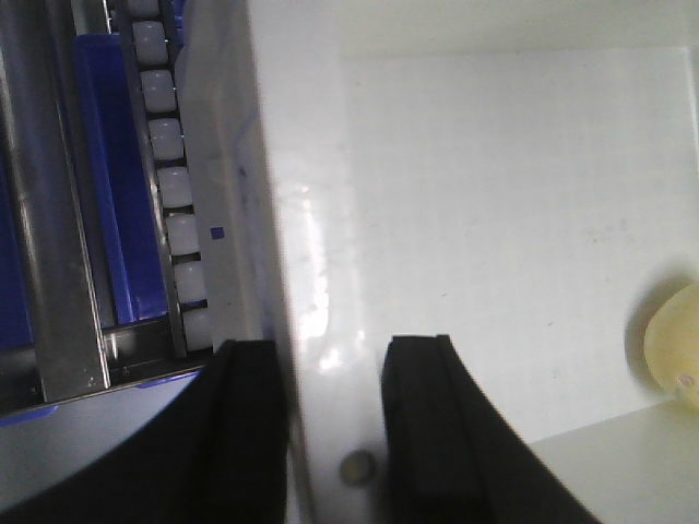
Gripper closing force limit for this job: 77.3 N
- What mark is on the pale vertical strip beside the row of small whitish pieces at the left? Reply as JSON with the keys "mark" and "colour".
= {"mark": "small square", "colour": "blue"}
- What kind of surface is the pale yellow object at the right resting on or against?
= It is by a smooth, plain, whitish surface.
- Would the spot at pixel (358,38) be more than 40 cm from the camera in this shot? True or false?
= False
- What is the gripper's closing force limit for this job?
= 77.3 N
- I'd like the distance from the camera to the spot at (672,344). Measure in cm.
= 34.3
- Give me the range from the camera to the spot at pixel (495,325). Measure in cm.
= 34.3
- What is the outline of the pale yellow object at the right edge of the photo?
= Rounded
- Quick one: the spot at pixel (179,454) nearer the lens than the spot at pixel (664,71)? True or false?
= True
